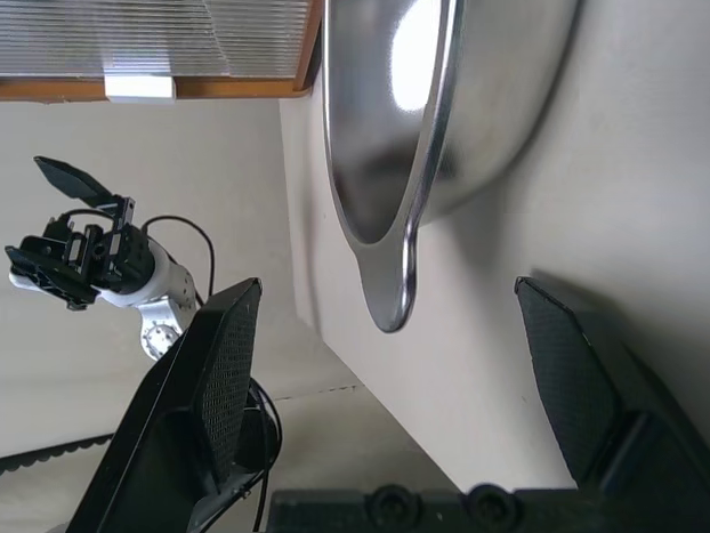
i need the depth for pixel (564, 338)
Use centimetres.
roughly 8.2 cm
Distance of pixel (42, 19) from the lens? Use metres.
roughly 0.318 m
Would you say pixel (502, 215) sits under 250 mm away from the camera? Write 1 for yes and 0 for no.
1
